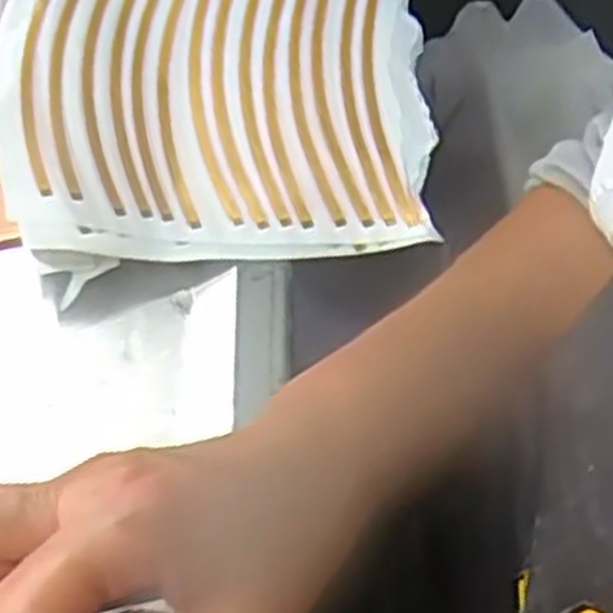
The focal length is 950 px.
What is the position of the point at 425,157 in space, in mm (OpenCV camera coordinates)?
(54, -68, 446)

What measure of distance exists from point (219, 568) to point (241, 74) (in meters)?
0.298

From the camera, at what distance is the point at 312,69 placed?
47.7 cm

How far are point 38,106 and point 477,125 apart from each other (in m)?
0.754

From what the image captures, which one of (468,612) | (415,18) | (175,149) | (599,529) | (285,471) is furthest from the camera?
(415,18)

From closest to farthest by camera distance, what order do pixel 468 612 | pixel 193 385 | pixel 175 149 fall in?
pixel 468 612, pixel 193 385, pixel 175 149

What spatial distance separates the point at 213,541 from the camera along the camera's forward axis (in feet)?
0.773

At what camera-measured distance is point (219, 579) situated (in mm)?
236

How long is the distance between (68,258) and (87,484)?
0.183 meters

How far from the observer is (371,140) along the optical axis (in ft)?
1.486

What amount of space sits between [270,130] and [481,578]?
0.237 m

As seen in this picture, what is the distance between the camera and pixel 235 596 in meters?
0.237

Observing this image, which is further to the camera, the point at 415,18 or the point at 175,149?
the point at 415,18

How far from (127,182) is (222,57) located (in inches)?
3.62

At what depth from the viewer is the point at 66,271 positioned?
1.353 ft

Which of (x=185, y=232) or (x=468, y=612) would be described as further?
(x=185, y=232)

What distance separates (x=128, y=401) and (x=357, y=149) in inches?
6.33

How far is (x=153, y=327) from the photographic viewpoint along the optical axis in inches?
15.77

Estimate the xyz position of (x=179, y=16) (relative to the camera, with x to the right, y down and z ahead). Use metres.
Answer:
(-0.065, -0.147, 0.496)

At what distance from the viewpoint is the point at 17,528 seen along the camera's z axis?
238 millimetres

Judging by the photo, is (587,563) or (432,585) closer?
(587,563)

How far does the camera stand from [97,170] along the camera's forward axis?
42.4cm

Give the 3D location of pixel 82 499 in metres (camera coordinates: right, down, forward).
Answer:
(-0.057, 0.049, 0.237)
